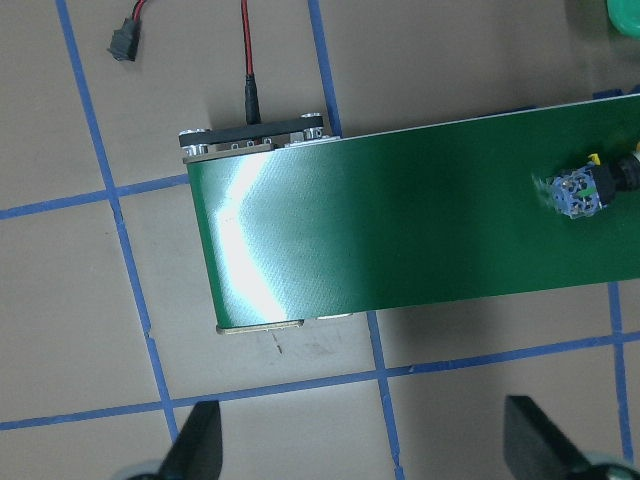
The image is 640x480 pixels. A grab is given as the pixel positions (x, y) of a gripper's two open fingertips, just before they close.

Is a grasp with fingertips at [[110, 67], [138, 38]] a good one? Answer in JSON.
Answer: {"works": false, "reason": "finger_hits_object"}

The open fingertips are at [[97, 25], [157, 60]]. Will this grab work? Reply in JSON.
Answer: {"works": true}

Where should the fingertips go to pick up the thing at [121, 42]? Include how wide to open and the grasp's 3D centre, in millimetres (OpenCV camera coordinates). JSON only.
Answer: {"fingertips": [[108, 32], [147, 48]], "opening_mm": 42, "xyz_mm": [-188, -195, 447]}

